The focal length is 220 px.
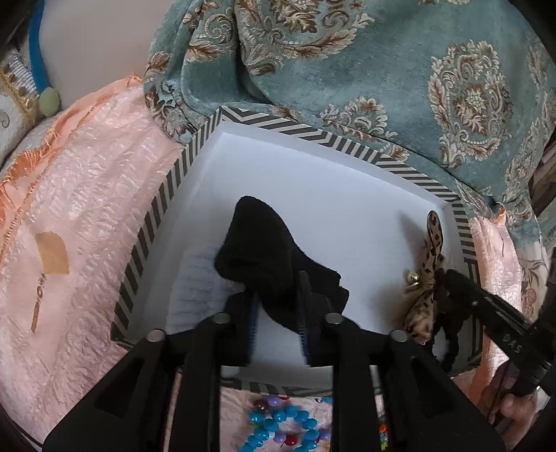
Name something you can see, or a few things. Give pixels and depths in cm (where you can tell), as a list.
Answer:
- teal patterned blanket (348, 67): 20.8 cm
- leopard-print bow hair tie (431, 263)
- blue bead necklace (274, 427)
- pink bedspread (84, 207)
- black fuzzy hair tie (257, 250)
- pale ribbed scrunchie (196, 284): 11.0 cm

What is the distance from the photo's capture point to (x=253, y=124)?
21.0 cm

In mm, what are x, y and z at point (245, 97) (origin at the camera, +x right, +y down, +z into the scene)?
(-42, -166, 243)

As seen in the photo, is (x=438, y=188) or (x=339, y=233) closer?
(x=339, y=233)

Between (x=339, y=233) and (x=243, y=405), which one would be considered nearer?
(x=243, y=405)

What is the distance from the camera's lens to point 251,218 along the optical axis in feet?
0.372

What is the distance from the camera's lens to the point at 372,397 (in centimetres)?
4.1

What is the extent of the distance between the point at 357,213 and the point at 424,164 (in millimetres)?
168

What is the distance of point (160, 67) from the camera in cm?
18.0

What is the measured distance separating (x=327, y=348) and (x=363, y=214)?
0.166m

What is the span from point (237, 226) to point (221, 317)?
0.048 meters

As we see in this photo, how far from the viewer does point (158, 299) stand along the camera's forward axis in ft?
0.430

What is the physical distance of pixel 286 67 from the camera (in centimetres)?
21.9

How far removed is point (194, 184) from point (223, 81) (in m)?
0.145

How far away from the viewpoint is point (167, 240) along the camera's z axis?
151mm

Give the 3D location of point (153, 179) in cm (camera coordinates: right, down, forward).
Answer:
(-12.1, -4.6, 18.3)

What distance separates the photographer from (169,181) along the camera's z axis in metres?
0.147

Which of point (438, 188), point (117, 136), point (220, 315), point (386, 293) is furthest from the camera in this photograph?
point (438, 188)
